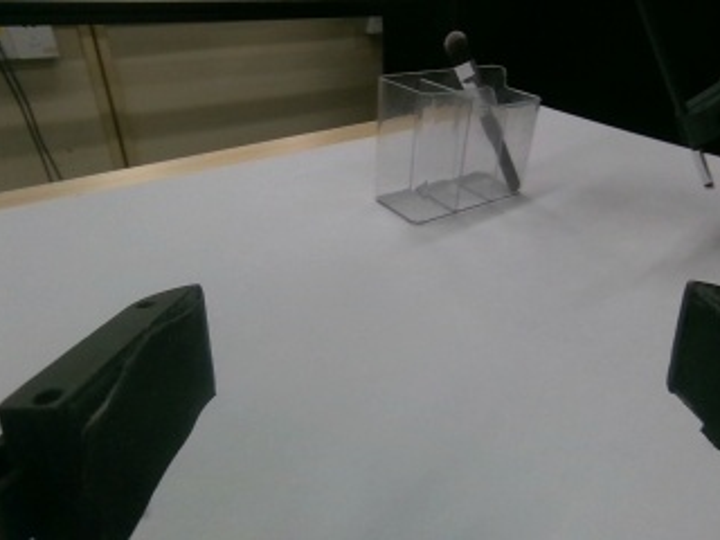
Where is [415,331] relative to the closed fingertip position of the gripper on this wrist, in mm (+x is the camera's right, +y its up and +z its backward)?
(14, -28, -160)

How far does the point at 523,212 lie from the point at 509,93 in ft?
0.336

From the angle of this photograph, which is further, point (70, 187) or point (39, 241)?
point (70, 187)

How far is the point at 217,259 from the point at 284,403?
0.136 metres

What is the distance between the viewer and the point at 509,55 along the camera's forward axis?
1162 mm

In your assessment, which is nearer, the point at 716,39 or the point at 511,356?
the point at 511,356

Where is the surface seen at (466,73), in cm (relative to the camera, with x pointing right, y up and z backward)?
(8.8, 16.1, -39.2)

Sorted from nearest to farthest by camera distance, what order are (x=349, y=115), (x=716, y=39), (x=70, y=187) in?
1. (x=70, y=187)
2. (x=716, y=39)
3. (x=349, y=115)

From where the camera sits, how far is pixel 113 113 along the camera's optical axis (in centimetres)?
135.0

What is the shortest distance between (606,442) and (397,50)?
135.1 centimetres

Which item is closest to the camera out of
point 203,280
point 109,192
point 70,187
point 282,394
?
point 282,394

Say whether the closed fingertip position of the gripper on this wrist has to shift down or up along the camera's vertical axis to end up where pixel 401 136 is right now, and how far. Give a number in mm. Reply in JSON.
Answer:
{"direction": "up", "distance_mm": 104}

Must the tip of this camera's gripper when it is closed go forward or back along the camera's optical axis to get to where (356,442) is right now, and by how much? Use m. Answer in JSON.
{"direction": "forward", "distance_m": 0.099}

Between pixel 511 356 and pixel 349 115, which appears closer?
pixel 511 356

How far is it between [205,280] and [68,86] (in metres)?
1.234

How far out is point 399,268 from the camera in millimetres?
326

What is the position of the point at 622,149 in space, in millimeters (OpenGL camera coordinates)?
(305, 140, -545)

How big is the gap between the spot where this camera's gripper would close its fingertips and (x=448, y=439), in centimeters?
12.3

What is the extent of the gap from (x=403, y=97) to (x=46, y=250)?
10.24 inches

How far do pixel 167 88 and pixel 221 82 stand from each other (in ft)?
0.512

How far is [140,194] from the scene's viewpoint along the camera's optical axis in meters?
0.405

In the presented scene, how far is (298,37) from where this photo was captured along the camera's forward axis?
1.537 meters

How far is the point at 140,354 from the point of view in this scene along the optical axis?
0.071 meters

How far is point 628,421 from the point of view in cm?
22.0

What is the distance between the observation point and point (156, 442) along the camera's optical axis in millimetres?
76

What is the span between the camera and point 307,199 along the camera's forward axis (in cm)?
40.9

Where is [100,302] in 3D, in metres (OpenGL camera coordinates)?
(-0.148, -0.019, -0.288)
